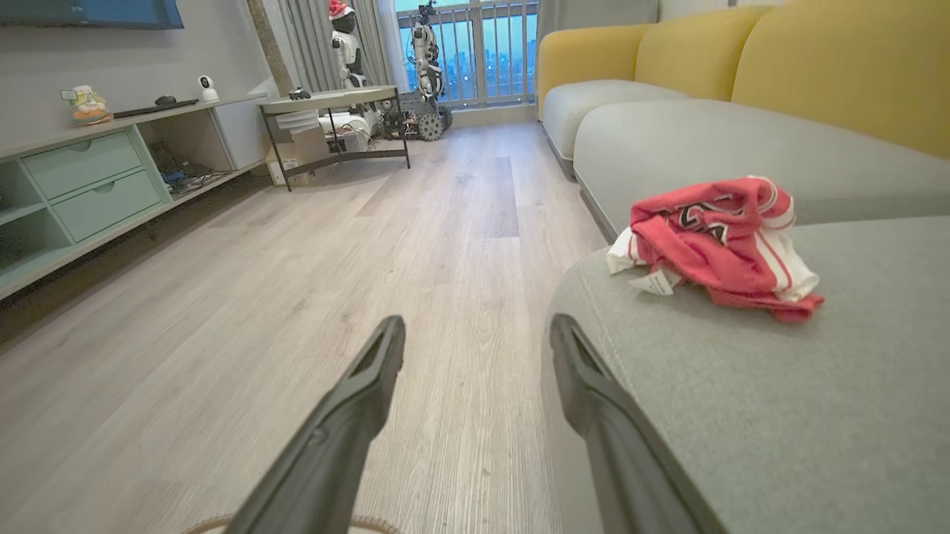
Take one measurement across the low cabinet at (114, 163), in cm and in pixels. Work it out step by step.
Physical size ~ 36.5 cm
Edge pixels: (95, 125), (145, 221)
Size in the image = sqrt((145 - 95)**2 + (221 - 125)**2) = 108 px
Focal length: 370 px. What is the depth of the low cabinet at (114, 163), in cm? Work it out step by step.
Depth = focal length * physical size / size in the image = 370 * 36.5 / 108 = 125.0 cm
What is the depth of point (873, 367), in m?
0.247
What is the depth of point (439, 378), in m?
0.782
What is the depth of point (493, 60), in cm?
352.4
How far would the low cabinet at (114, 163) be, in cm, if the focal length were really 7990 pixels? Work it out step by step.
Depth = focal length * physical size / size in the image = 7990 * 36.5 / 108 = 2700.3 cm
